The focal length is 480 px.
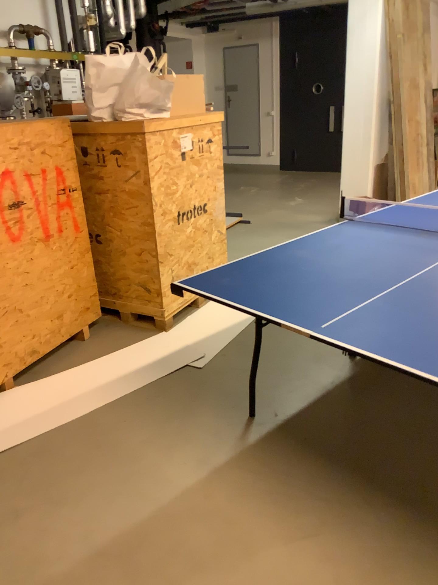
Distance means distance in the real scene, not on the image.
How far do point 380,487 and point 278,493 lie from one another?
0.41 m

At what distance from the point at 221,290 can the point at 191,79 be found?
2002mm

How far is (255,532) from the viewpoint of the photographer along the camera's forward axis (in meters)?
1.76

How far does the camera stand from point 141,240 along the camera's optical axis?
10.4ft

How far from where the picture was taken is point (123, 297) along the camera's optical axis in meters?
3.42

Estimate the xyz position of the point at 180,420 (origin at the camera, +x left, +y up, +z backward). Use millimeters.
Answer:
(189, -670, -2406)

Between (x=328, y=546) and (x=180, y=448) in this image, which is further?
(x=180, y=448)

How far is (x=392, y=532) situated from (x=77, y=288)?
7.49ft

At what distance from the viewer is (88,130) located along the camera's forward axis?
3053mm

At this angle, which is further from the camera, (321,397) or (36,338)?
(36,338)

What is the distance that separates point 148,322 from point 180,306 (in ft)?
0.84

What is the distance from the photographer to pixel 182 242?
3.42 meters

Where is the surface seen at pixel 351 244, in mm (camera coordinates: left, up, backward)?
(-682, 212, -2463)

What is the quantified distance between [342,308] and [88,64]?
2.21 metres

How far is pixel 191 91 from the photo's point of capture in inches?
131

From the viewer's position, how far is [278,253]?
2371 mm

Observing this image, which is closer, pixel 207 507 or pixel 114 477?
pixel 207 507

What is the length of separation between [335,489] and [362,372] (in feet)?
3.02

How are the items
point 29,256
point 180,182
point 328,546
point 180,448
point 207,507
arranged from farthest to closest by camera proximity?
point 180,182 > point 29,256 > point 180,448 > point 207,507 > point 328,546

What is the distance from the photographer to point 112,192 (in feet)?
10.4

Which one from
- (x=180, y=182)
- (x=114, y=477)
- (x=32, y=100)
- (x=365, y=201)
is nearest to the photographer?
(x=114, y=477)

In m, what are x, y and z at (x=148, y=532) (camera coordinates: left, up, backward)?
(0.26, -0.91, -1.78)

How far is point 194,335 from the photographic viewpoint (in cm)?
321
